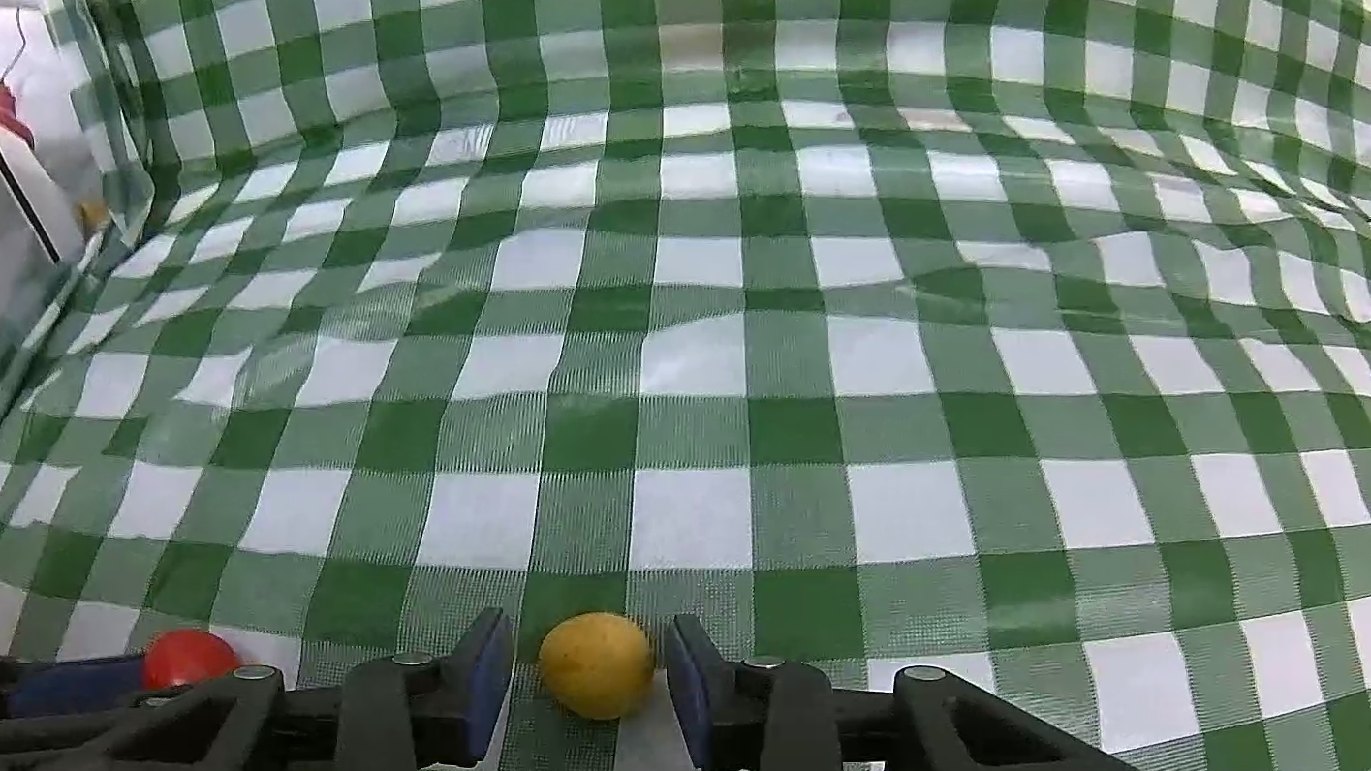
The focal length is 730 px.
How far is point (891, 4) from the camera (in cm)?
29.7
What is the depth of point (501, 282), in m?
0.271
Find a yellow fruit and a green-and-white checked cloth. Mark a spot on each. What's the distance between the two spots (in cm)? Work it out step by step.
Yellow fruit: pixel (596, 663), depth: about 16.1 cm
Green-and-white checked cloth: pixel (693, 389), depth: about 22.4 cm
Gap across the image: about 7.5 cm
Depth gap = 22.4 - 16.1 = 6.3 cm
Distance = sqrt(gap across the image^2 + depth gap^2) = sqrt(7.5^2 + 6.3^2) = 9.8 cm
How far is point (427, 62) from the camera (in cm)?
34.5
